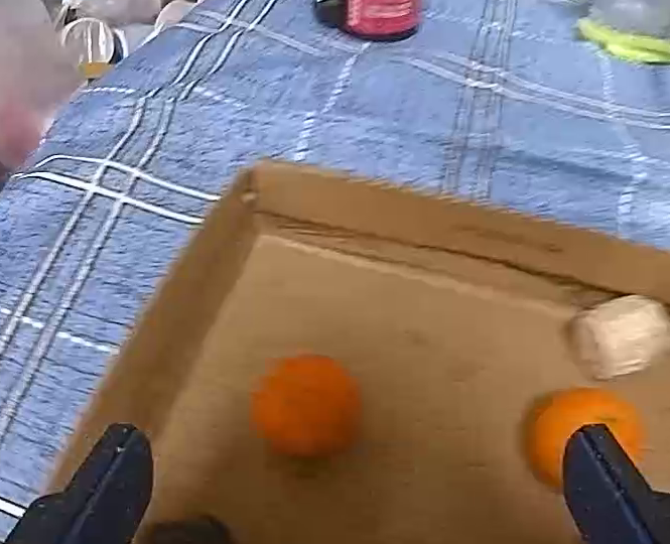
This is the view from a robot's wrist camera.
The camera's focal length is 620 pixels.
- z offset point 424,97 from point 625,172: 0.060 m
- point 261,26 vs point 645,414 nearer: Point 645,414
- closer one (point 324,446, point 332,295): Point 324,446
- estimated 3D distance, point 261,26 to point 625,172: 0.230 m
- camera depth of point 218,307: 0.230 m
